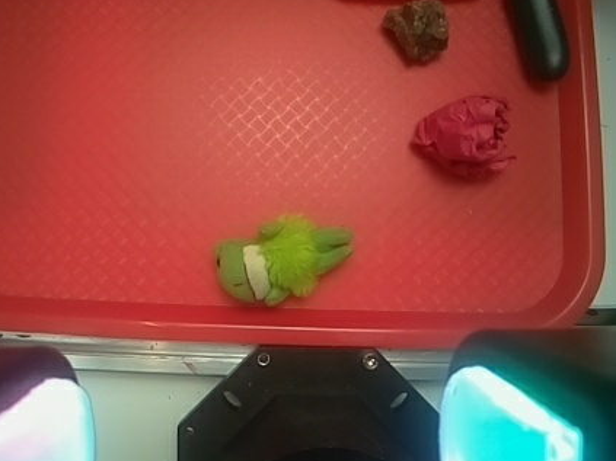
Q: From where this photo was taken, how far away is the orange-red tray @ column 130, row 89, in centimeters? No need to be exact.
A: about 28 cm
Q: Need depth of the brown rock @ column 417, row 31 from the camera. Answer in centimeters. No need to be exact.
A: about 28 cm
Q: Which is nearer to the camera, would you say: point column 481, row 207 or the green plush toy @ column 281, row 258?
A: the green plush toy @ column 281, row 258
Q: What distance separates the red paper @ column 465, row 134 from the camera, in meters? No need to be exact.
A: about 0.26 m
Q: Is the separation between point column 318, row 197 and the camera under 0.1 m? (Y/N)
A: N
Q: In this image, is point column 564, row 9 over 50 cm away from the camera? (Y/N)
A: N
